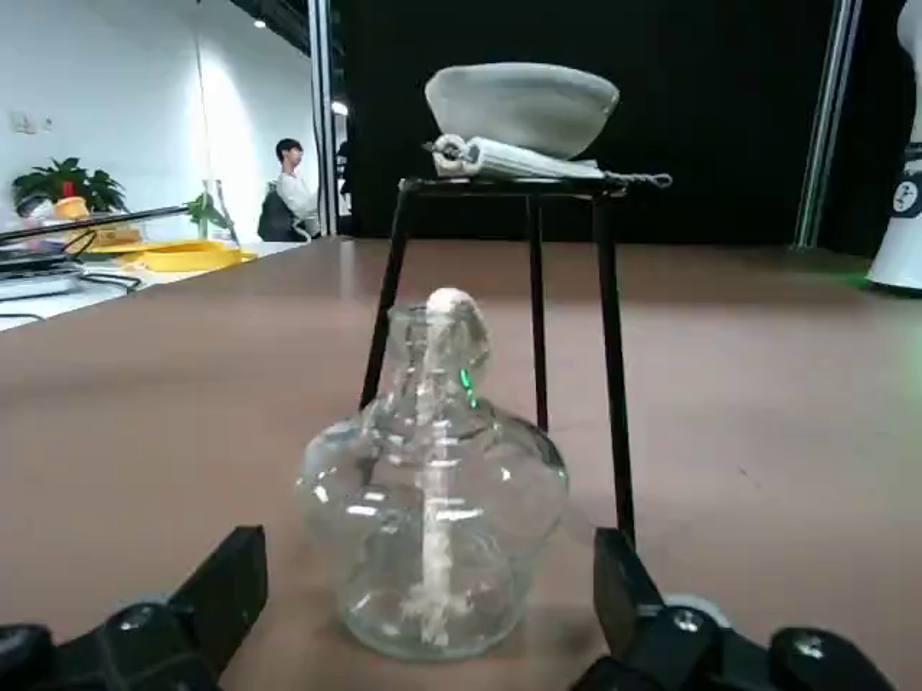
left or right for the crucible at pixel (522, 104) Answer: right
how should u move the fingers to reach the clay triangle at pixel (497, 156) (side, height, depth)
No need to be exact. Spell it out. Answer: right: two centimetres / up: eleven centimetres / forward: two centimetres
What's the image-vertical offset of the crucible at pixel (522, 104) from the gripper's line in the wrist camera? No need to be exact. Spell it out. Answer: up: twelve centimetres
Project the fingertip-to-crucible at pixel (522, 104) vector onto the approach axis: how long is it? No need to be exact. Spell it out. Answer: three centimetres
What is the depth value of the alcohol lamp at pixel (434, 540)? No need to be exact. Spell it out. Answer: fourteen centimetres
